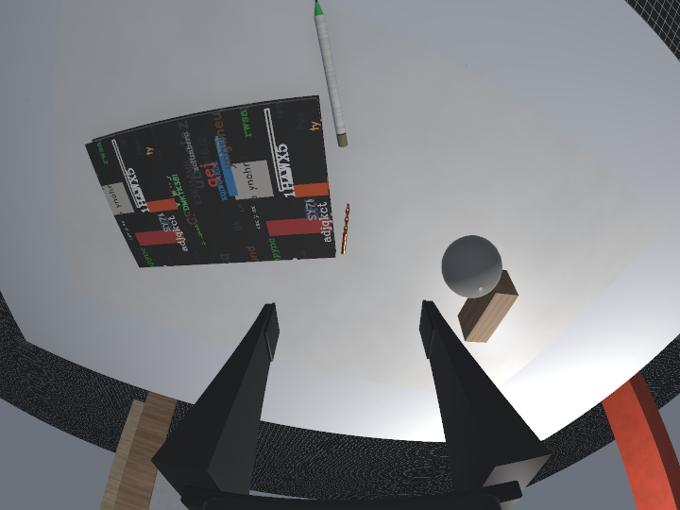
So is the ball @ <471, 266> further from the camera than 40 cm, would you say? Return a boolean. False
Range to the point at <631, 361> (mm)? 488 mm.
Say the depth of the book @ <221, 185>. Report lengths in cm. 27 cm.
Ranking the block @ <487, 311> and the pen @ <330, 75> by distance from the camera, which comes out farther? The block.
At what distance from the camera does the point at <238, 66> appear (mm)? 219 mm.
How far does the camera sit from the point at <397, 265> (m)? 0.34 m.
